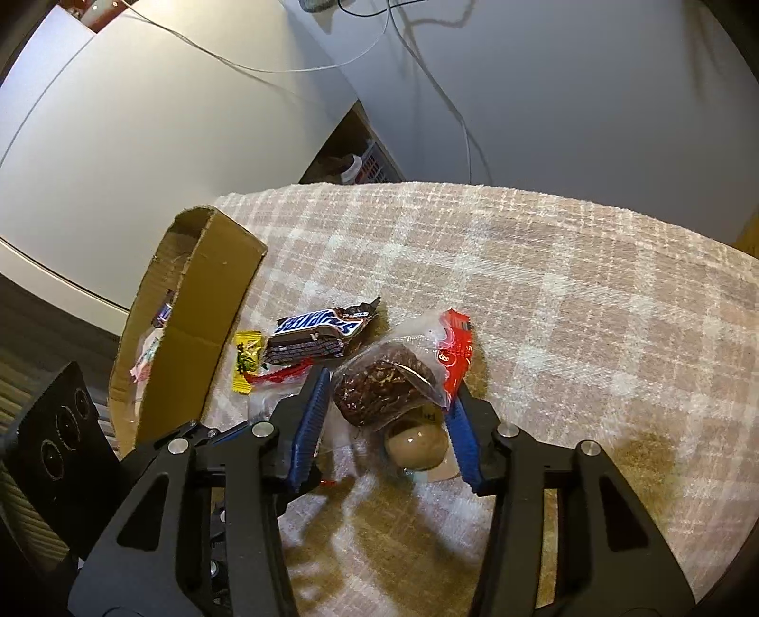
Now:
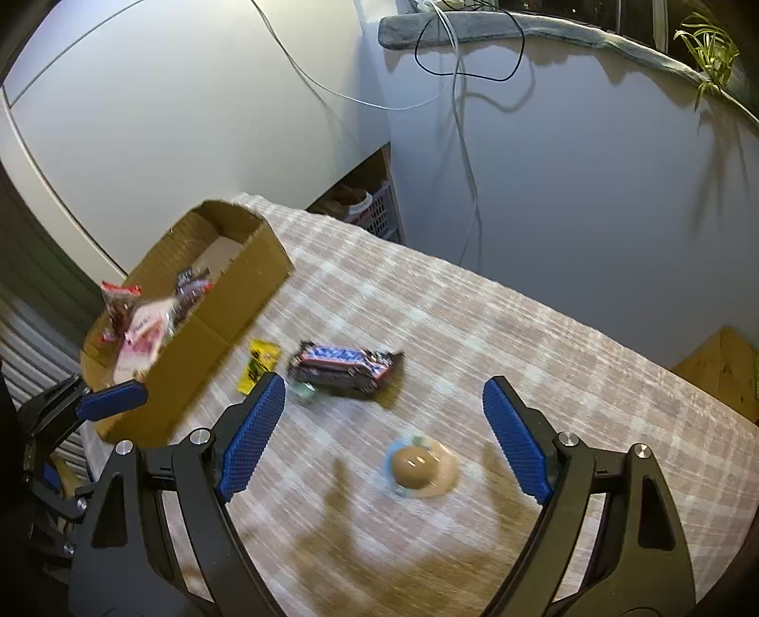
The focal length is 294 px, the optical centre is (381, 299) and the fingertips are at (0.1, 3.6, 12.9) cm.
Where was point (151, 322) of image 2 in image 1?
[151, 348]
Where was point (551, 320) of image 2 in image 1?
[562, 209]
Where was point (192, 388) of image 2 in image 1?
[201, 402]
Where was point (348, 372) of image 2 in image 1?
[312, 338]
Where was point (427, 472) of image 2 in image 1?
[433, 447]
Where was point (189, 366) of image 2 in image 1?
[186, 381]
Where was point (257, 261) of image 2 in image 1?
[217, 252]
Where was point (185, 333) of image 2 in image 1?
[165, 348]
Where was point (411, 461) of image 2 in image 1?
[409, 437]
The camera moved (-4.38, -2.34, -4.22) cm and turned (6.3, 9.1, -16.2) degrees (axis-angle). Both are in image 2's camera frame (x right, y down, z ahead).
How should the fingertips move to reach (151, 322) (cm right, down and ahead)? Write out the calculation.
Match in image 1: (151, 348)
Lens distortion: too large to triangulate
Depth by eye ≈ 22.8 cm
Right of the camera ≈ -23.3 cm
Down from the camera ≈ 2.3 cm
Offset = (right, down, depth) − fingertips = (-23.3, 2.3, 22.8) − (0.1, 3.6, 12.9) = (-23.4, -1.3, 9.9) cm
Between the fingers? no
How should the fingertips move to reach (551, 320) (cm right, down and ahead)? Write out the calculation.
Match in image 1: (562, 209)
Lens distortion: noticeable, but triangulation still works here
With the camera's turn undone = (562, 209) rotated by (-6.3, -9.1, 16.2) degrees = (512, 291)
Parallax in x = 512 − 551 = -39 px
Pixels from centre = 512 − 381 = 131 px
Depth = (focal length × move right − pixels from centre × move ahead) ÷ parallax = (294 × (-4.38) − 131 × (-4.22)) ÷ (-39) = (-1287.72 − (-552.82)) ÷ (-39) = -734.9 ÷ (-39) = 18.8 cm
Right of the camera ≈ 12.4 cm
Down from the camera ≈ 1.5 cm
Offset = (right, down, depth) − fingertips = (12.4, 1.5, 18.8) − (0.1, 3.6, 12.9) = (12.3, -2.1, 5.9) cm
Between the fingers? no
